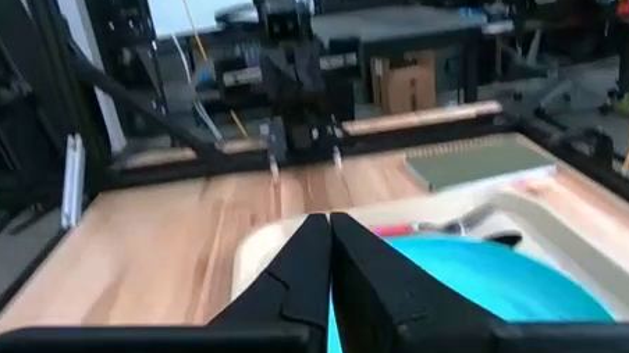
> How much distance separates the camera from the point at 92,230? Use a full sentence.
Seen from the camera, the point at 92,230 lies at a depth of 66.1 cm.
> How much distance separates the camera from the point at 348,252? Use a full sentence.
Seen from the camera, the point at 348,252 lies at a depth of 8.5 cm.
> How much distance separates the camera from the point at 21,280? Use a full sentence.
Seen from the camera, the point at 21,280 lies at a depth of 55.7 cm.
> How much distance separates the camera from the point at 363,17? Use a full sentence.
Seen from the camera, the point at 363,17 lies at a depth of 149.9 cm.
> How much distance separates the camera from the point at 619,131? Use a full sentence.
Seen from the camera, the point at 619,131 lies at a depth of 287.8 cm.
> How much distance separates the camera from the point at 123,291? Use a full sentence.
Seen from the camera, the point at 123,291 lies at a depth of 51.5 cm.
